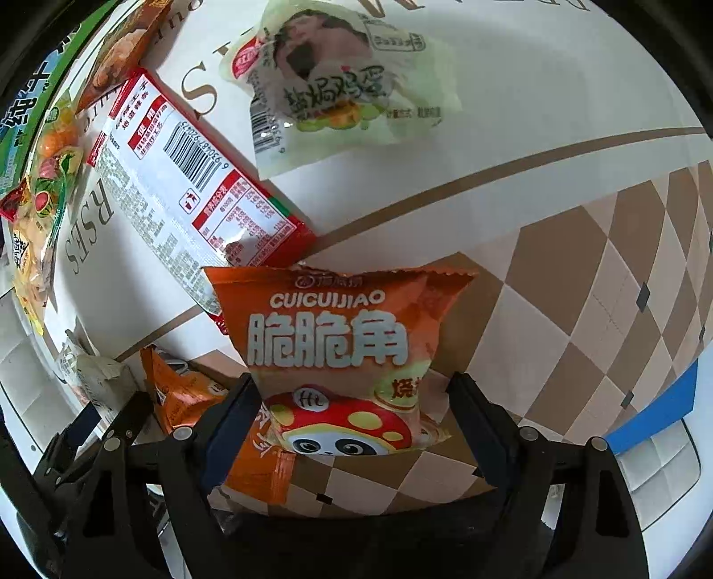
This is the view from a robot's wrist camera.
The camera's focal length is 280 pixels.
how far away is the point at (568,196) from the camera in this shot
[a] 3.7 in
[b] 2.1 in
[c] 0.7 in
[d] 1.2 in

[a] 3.7 in

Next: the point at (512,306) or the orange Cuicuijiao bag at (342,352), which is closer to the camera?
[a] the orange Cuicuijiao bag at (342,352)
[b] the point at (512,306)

[a] the orange Cuicuijiao bag at (342,352)

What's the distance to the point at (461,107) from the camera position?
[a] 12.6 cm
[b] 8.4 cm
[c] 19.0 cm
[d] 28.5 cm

[b] 8.4 cm

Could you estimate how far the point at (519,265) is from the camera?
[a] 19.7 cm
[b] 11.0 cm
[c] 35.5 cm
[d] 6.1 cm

[b] 11.0 cm

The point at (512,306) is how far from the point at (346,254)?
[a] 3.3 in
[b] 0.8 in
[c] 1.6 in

[a] 3.3 in

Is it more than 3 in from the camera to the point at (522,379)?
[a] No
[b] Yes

[b] Yes

